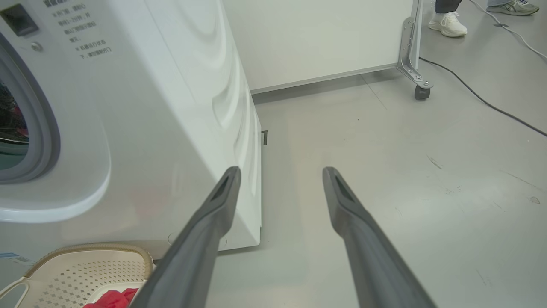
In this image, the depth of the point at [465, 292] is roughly 31 centimeters.
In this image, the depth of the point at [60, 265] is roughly 37 centimeters.
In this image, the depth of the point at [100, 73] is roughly 18 centimeters.
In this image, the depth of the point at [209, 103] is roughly 30 centimeters.
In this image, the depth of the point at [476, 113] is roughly 58 centimeters.
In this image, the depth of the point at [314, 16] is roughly 64 centimeters.
